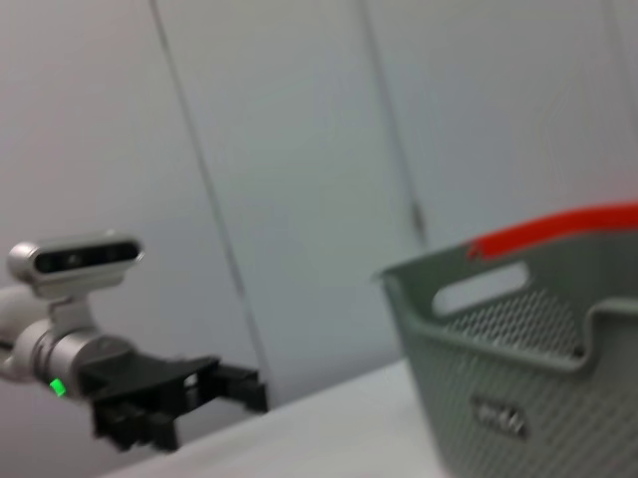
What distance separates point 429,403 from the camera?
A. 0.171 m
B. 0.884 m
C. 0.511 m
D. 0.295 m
C
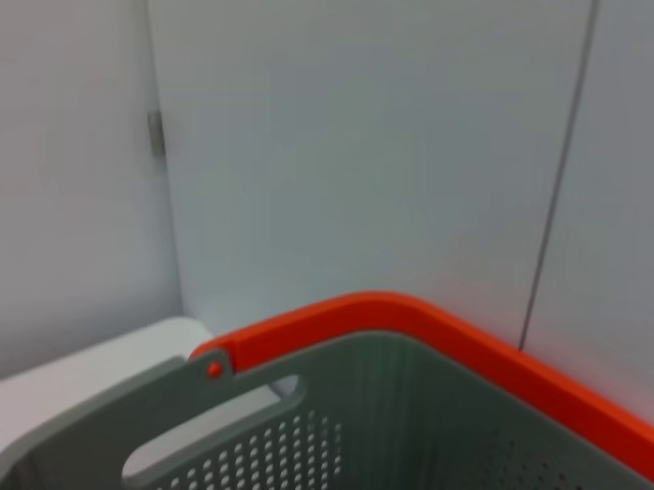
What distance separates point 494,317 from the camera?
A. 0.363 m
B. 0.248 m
A
